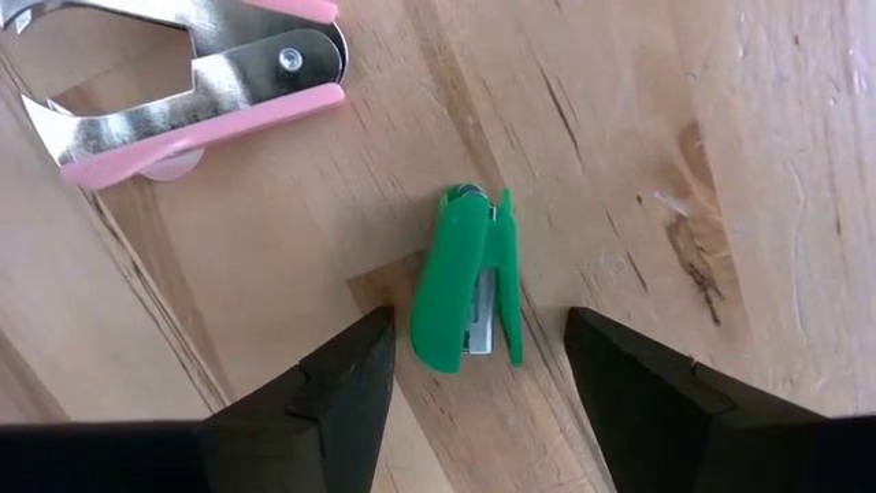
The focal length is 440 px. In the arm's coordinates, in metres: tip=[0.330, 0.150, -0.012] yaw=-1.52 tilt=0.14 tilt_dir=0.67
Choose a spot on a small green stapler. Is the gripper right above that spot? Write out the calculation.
Small green stapler: at (477, 285)
Spot straight below the gripper: (490, 322)
Offset right in the image ≈ -0.003 m
Offset up in the image ≈ 0.014 m
Image right, in the arm's axes = (cos(yaw), sin(yaw)) = (cos(-1.52), sin(-1.52)) = (0.051, -0.999)
Image up, in the arm's axes = (-sin(yaw), cos(yaw)) = (0.999, 0.051)
Move = offset right · image right + offset up · image up = -0.003 · (0.051, -0.999) + 0.014 · (0.999, 0.051) = (0.014, 0.004) m
New position = tip + move = (0.330, 0.150) + (0.014, 0.004) = (0.344, 0.154) m
Distance to move = √(0.014² + 0.004²) = 0.015 m
Lined up (within 0.02 m)? 0.015 < 0.02, so yes
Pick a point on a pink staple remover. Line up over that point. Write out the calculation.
Pink staple remover: at (199, 69)
Spot straight below the gripper: (490, 322)
Offset right in the image ≈ -0.054 m
Offset up in the image ≈ 0.056 m
Image right, in the arm's axes = (cos(yaw), sin(yaw)) = (cos(-1.52), sin(-1.52)) = (0.051, -0.999)
Image up, in the arm's axes = (-sin(yaw), cos(yaw)) = (0.999, 0.051)
Move = offset right · image right + offset up · image up = -0.054 · (0.051, -0.999) + 0.056 · (0.999, 0.051) = (0.053, 0.057) m
New position = tip + move = (0.330, 0.150) + (0.053, 0.057) = (0.383, 0.207) m
Distance to move = √(0.053² + 0.057²) = 0.078 m
Lined up to begin with (within 0.02 m)? 0.078 ≥ 0.02, so no
